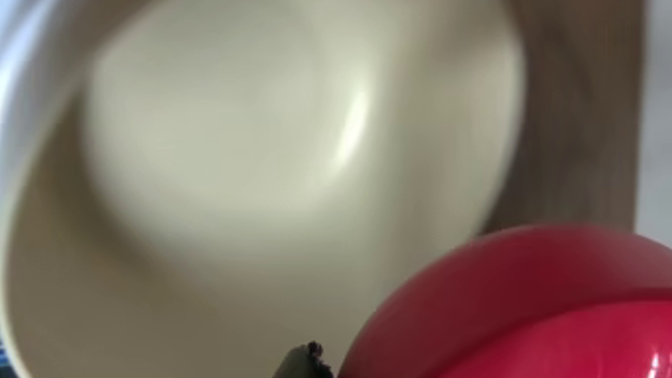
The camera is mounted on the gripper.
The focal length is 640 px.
How far is the surface at x=616, y=375 from where the picture was taken? I need it in inches. Format: JSON

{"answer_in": 4.1}

How far from the surface at x=567, y=183 is the surface at x=75, y=257? I need it in inches. Format: JSON

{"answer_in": 16.0}

Estimate depth: the surface at x=402, y=175. I need it in inches. Format: JSON

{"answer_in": 9.9}

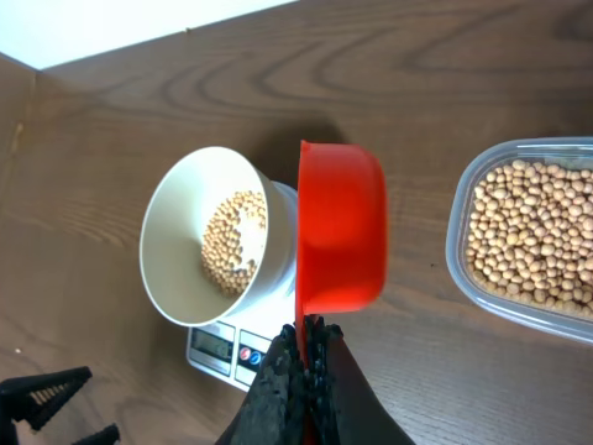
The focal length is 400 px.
How far is the surface at x=10, y=83 from where the picture was taken? I need it in inches. Format: JSON

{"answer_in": 35.0}

How far from the surface at x=487, y=425 is the surface at x=500, y=21? I need it in inches. Format: JSON

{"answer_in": 13.5}

Estimate depth: the surface at x=304, y=380. I need it in inches. Format: JSON

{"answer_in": 3.0}

